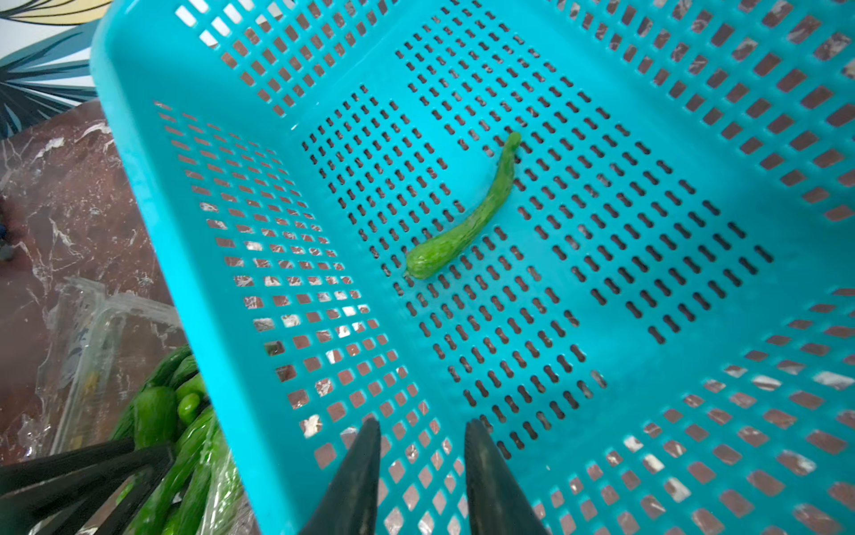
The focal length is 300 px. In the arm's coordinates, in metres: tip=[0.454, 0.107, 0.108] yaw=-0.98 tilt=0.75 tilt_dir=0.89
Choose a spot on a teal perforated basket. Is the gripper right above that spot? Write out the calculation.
Teal perforated basket: pixel (152, 185)
Where the gripper would land: (461, 391)
Error right in the picture ≈ -0.103 m
Error up in the picture ≈ 0.083 m
Picture right, in the arm's axes = (cos(yaw), sin(yaw)) = (cos(-0.98), sin(-0.98)) = (0.557, -0.830)
Picture up, in the arm's axes = (-sin(yaw), cos(yaw)) = (0.830, 0.557)
Move = error right · picture right + error up · picture up = -0.103 · (0.557, -0.830) + 0.083 · (0.830, 0.557) = (0.012, 0.132) m
New position = tip + move = (0.454, 0.107) + (0.012, 0.132) = (0.466, 0.239) m
Length of the move = √(0.012² + 0.132²) = 0.133 m
Lined up (within 0.02 m)? 0.133 ≥ 0.02, so no
